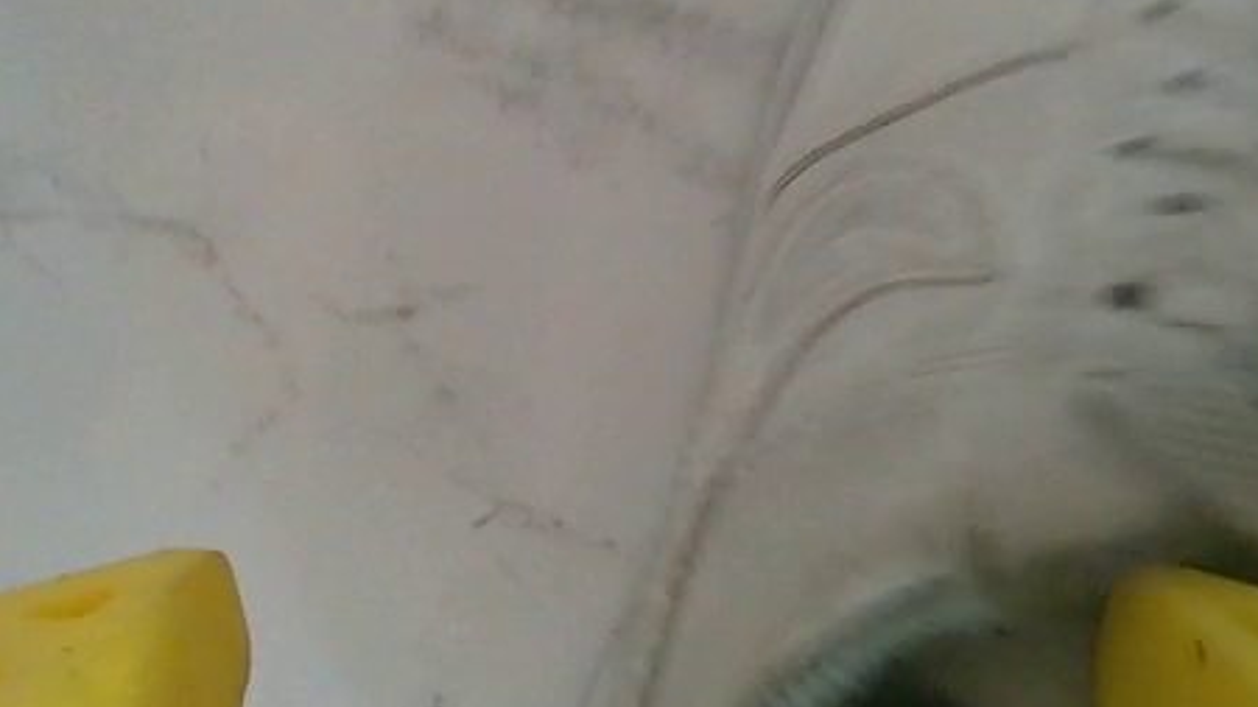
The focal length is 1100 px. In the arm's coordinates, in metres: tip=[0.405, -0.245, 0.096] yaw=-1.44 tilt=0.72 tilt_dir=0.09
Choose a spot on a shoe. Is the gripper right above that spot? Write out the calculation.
Shoe: at (1116, 121)
Spot straight below the gripper: (668, 602)
Gap right in the image: about 0.050 m
Gap up in the image: about 0.053 m
Image right, in the arm's axes = (cos(yaw), sin(yaw)) = (cos(-1.44), sin(-1.44)) = (0.130, -0.991)
Image up, in the arm's axes = (-sin(yaw), cos(yaw)) = (0.991, 0.130)
Move = gap right * image right + gap up * image up = 0.050 * (0.130, -0.991) + 0.053 * (0.991, 0.130) = (0.059, -0.043) m
Target = tip + move = (0.405, -0.245) + (0.059, -0.043) = (0.464, -0.288) m
Distance to move = sqrt(0.059^2 + (-0.043)^2) = 0.073 m
Lined up (within 0.02 m)? 0.073 >= 0.02, so no
